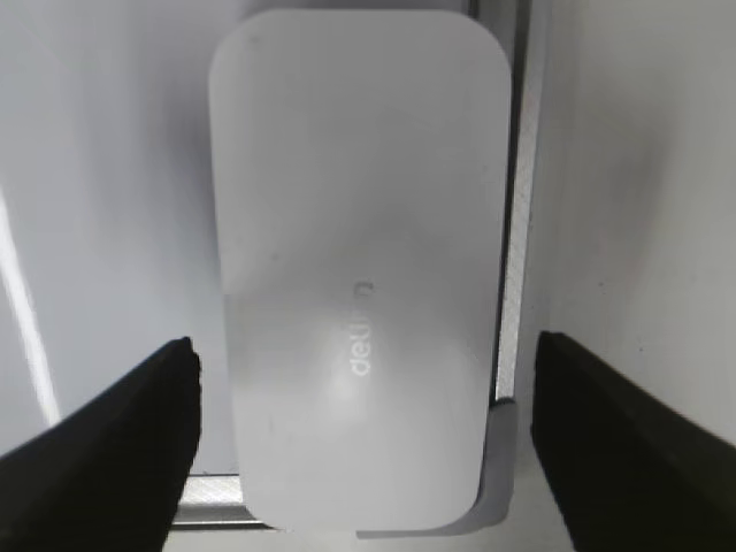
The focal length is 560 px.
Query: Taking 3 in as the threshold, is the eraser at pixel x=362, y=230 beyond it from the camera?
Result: Yep
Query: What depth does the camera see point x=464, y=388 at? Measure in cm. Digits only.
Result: 14.1
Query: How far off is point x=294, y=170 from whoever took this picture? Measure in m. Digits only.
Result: 0.120
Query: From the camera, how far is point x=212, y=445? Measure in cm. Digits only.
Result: 18.8
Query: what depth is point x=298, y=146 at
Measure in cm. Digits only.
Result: 11.9
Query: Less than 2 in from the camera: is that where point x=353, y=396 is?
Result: Nope
